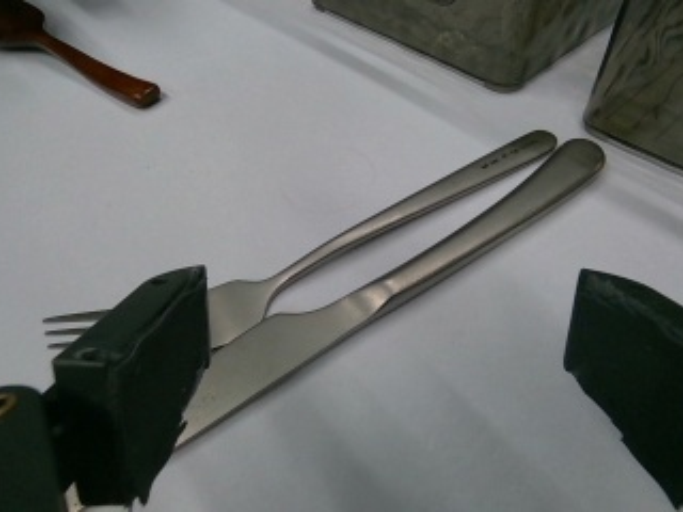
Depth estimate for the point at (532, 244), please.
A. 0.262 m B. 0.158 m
B. 0.158 m
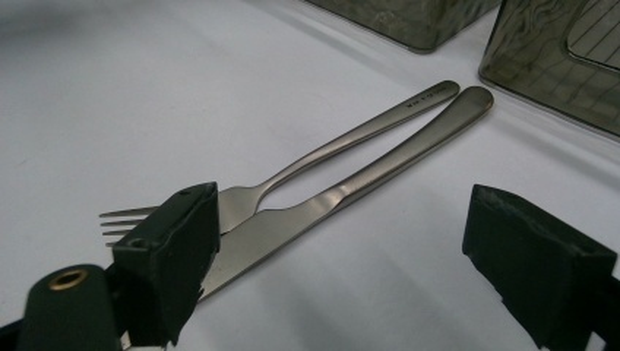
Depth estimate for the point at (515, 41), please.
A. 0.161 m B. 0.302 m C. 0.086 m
A. 0.161 m
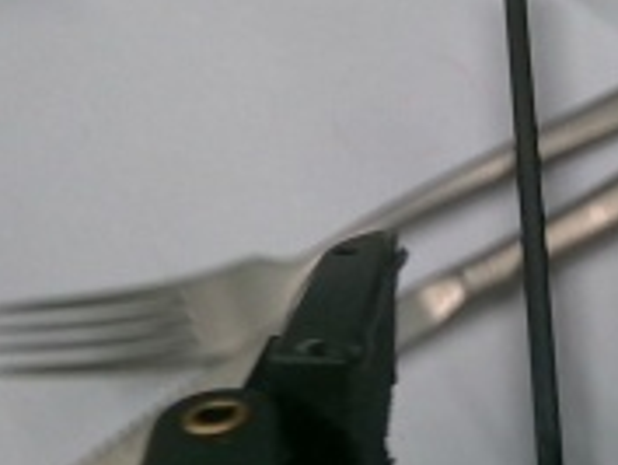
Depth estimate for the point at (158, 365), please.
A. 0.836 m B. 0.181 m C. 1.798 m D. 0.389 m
B. 0.181 m
